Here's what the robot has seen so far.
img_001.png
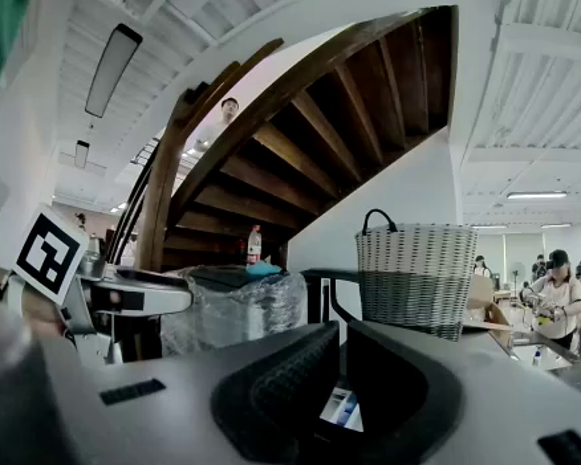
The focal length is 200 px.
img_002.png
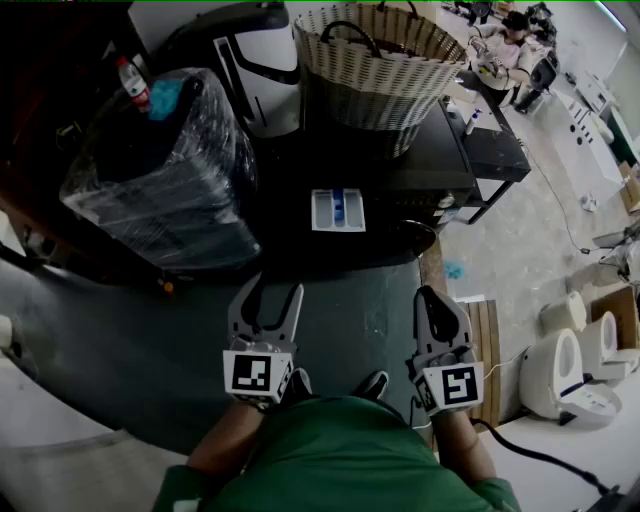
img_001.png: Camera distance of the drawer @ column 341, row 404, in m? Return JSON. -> {"value_m": 0.41}
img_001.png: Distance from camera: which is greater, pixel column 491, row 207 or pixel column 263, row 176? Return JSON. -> {"value": "pixel column 491, row 207"}
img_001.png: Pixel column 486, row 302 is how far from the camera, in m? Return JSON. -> {"value_m": 1.01}
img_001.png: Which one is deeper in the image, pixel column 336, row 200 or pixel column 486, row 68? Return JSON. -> {"value": "pixel column 336, row 200"}
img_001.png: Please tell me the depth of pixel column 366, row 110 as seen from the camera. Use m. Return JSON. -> {"value_m": 1.25}
